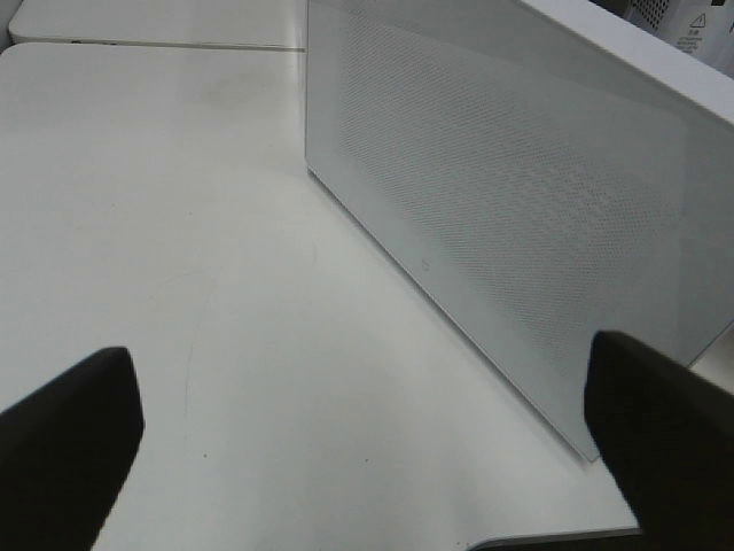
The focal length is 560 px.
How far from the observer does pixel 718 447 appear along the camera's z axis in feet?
0.27

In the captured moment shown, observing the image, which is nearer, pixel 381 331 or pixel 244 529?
pixel 244 529

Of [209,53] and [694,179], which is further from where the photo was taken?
[209,53]

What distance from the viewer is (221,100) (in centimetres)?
63.4

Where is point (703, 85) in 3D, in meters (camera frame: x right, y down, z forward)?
(0.138, -0.067, 0.233)

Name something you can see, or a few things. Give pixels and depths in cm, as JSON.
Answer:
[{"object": "microwave door", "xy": [517, 229], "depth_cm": 33.8}]

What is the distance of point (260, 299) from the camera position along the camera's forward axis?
0.46 meters

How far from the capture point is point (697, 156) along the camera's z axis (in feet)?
0.76

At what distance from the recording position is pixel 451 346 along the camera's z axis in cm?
44.4

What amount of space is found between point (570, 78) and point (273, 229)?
0.31 meters

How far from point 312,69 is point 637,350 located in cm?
40.4

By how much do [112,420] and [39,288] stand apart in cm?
39.7

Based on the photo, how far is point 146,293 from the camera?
45.4 cm

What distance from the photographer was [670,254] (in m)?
0.26

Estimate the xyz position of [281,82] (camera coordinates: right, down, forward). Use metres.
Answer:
(-0.098, -0.198, 0.668)

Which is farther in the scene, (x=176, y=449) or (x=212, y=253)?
(x=212, y=253)

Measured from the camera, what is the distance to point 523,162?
313 millimetres

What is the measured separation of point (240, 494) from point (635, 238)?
0.904 ft
